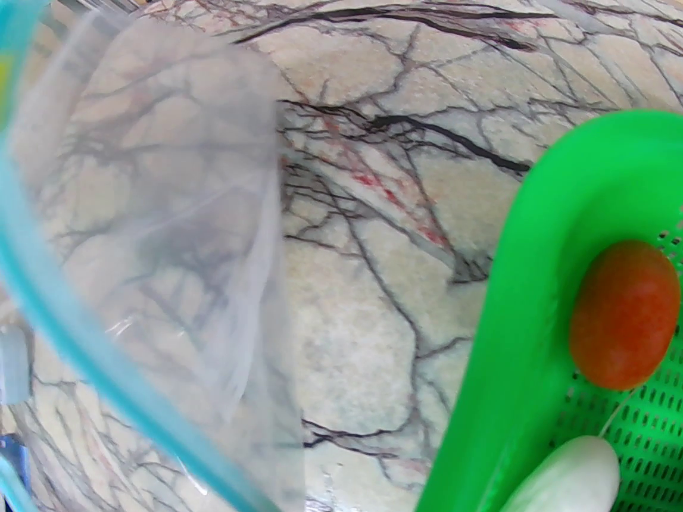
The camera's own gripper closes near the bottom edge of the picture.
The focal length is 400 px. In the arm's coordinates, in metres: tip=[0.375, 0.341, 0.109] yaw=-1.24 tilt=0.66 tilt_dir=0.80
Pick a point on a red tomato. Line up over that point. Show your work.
Red tomato: at (626, 312)
Going straight down, the gripper lands at: (422, 426)
Gap right in the picture ≈ 0.086 m
Gap up in the picture ≈ 0.049 m
Picture right, in the arm's axes = (cos(yaw), sin(yaw)) = (cos(-1.24), sin(-1.24)) = (0.325, -0.946)
Picture up, in the arm's axes = (-sin(yaw), cos(yaw)) = (0.946, 0.325)
Move = gap right × picture right + gap up × picture up = 0.086 × (0.325, -0.946) + 0.049 × (0.946, 0.325) = (0.074, -0.065) m
Target = tip + move = (0.375, 0.341) + (0.074, -0.065) = (0.449, 0.276) m
Length of the move = √(0.074² + (-0.065)²) = 0.098 m
Lined up before the move (within 0.02 m)? 0.098 ≥ 0.02, so no
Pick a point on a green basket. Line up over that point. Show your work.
Green basket: at (660, 178)
Going straight down, the gripper lands at: (422, 426)
Gap right in the picture ≈ 0.099 m
Gap up in the picture ≈ 0.090 m
Picture right, in the arm's axes = (cos(yaw), sin(yaw)) = (cos(-1.24), sin(-1.24)) = (0.325, -0.946)
Picture up, in the arm's axes = (-sin(yaw), cos(yaw)) = (0.946, 0.325)
Move = gap right × picture right + gap up × picture up = 0.099 × (0.325, -0.946) + 0.090 × (0.946, 0.325) = (0.117, -0.064) m
Target = tip + move = (0.375, 0.341) + (0.117, -0.064) = (0.492, 0.277) m
Length of the move = √(0.117² + (-0.064)²) = 0.133 m
Lined up before the move (within 0.02 m)? 0.133 ≥ 0.02, so no
